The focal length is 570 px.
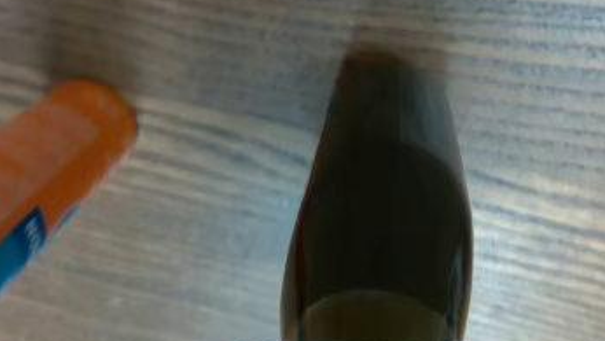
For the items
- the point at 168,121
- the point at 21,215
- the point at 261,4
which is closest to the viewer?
the point at 21,215

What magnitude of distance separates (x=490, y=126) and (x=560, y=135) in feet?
0.064

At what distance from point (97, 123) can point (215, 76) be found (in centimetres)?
3.4

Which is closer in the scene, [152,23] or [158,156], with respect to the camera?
[152,23]

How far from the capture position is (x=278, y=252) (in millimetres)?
189

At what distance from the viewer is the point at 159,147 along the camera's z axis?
177mm

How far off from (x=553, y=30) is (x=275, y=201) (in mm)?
94

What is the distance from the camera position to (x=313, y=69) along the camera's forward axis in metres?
0.155

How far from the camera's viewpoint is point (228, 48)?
6.17 inches

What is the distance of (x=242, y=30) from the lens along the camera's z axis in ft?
0.503

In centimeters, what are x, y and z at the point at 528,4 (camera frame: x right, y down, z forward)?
(5.6, -4.1, 13.5)

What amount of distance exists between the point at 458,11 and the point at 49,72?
11.6 centimetres

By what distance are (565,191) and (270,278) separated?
0.326 feet

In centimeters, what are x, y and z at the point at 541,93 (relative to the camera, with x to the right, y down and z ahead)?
(6.4, -2.1, 14.6)

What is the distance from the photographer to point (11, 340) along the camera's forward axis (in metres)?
0.235

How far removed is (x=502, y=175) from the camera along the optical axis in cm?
16.0

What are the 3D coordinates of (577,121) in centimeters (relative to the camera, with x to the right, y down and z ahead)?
(7.5, -1.3, 14.7)

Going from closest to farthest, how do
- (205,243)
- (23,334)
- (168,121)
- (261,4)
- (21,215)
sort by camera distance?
(21,215), (261,4), (168,121), (205,243), (23,334)

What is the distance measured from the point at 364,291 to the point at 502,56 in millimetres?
86

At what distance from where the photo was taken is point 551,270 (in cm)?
17.2

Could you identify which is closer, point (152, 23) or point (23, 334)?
point (152, 23)

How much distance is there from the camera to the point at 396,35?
0.146 m

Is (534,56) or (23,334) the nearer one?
(534,56)
